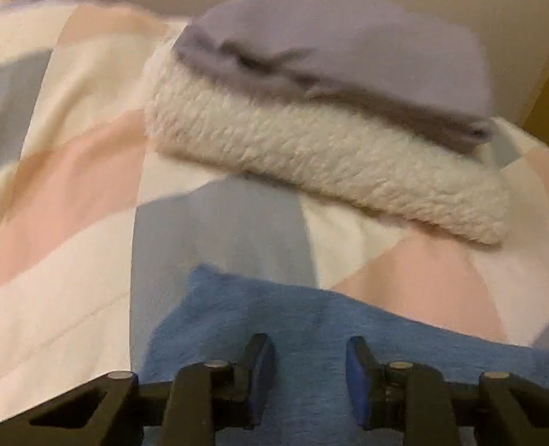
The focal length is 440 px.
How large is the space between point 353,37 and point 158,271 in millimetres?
203

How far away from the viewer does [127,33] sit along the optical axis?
1.445 ft

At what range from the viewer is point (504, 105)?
4.030 feet

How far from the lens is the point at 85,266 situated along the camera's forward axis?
269mm

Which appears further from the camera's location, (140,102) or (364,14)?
(140,102)

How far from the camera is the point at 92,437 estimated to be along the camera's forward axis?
0.07 metres

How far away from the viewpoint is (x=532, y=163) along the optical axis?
0.38 m

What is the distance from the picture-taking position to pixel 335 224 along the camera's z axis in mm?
318

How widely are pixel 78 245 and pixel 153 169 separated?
9.1cm

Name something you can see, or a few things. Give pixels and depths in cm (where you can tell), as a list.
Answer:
- folded cream fleece (332, 163): 30.1 cm
- blue towel (320, 316)
- checked pastel quilt (25, 157): 32.8 cm
- folded grey garment (349, 57): 27.3 cm

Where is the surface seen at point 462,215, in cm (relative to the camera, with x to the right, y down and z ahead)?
(12.9, -0.6, 28.7)

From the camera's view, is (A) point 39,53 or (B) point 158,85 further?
(A) point 39,53

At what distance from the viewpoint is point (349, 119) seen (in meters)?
0.29

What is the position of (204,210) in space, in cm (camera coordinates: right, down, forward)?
(-5.0, -0.9, 31.3)

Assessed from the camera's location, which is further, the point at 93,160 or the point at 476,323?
the point at 93,160

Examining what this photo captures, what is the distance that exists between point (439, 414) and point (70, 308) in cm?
23.7

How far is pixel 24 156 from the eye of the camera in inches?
12.91

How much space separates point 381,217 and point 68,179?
247 mm
